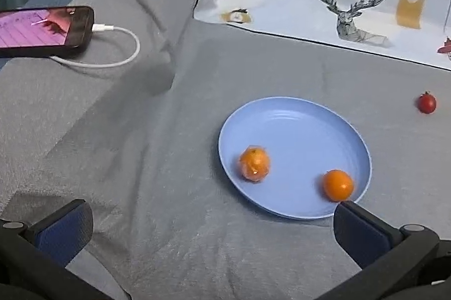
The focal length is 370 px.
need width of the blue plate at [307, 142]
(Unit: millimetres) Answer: 195 millimetres.
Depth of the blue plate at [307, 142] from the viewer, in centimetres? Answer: 47.9 centimetres.
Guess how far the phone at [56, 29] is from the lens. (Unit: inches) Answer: 13.5 inches.
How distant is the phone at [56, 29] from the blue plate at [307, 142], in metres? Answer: 0.336 metres.
